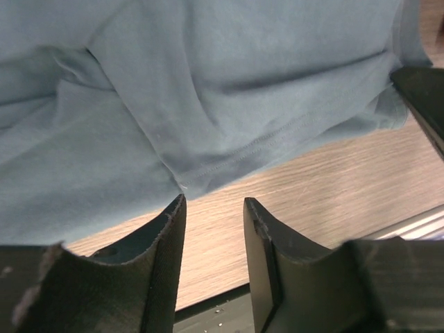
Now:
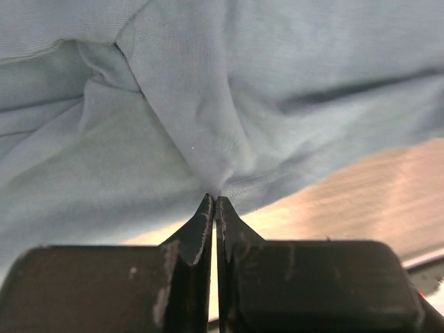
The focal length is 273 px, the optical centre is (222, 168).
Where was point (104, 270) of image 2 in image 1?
on the gripper
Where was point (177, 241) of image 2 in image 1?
on the gripper
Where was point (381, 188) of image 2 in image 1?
[334, 174]
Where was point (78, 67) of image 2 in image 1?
[51, 66]
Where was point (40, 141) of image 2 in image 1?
[17, 133]
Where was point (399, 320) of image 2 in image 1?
on the gripper
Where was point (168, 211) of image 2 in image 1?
[139, 199]
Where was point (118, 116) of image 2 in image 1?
[90, 111]
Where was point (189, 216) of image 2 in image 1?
[159, 202]
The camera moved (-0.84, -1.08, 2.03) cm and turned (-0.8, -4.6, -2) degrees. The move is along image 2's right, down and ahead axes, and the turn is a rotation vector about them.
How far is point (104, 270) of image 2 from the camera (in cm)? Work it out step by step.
Same point in image 1: it moves with the camera, so can't triangulate
Estimated depth: about 3.2 cm
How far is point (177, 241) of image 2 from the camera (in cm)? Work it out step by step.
Same point in image 1: it moves with the camera, so can't triangulate
Estimated depth: about 8.4 cm
